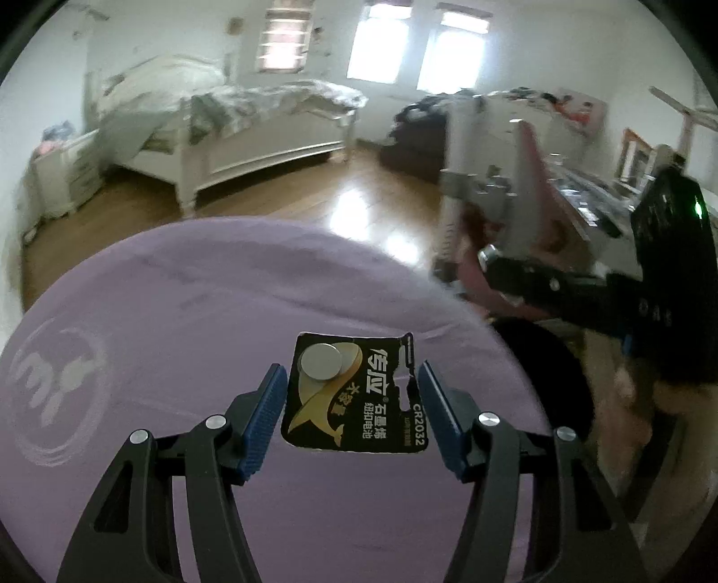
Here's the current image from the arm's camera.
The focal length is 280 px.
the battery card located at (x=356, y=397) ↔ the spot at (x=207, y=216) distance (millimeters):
1602
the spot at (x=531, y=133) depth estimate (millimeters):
426
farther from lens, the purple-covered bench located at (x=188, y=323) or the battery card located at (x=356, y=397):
purple-covered bench
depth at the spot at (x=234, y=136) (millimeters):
1292
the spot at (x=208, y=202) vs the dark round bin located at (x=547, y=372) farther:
spot at (x=208, y=202)
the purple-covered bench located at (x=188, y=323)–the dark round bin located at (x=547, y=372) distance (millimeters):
611
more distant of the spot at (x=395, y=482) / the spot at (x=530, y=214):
spot at (x=530, y=214)
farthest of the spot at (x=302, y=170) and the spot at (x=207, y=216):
spot at (x=302, y=170)
